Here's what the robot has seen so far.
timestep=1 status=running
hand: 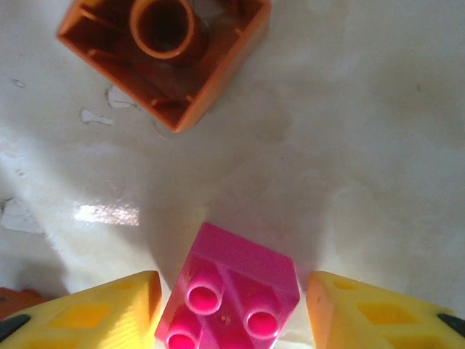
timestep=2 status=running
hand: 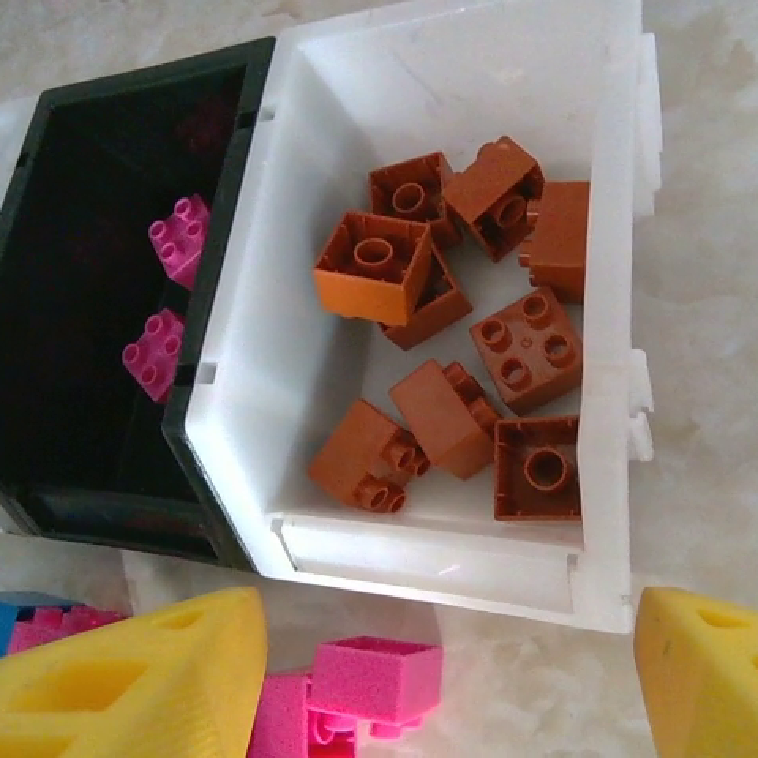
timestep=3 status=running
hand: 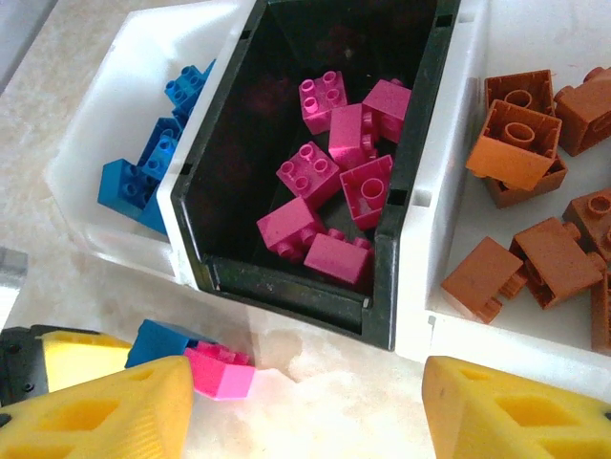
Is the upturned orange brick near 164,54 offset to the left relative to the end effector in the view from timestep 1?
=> yes
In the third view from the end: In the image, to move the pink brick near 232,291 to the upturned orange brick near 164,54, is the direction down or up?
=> up
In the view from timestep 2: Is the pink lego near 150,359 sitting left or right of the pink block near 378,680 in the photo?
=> left
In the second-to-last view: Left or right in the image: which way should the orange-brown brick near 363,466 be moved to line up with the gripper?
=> right
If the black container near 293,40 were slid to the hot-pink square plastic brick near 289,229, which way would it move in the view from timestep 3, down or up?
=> down
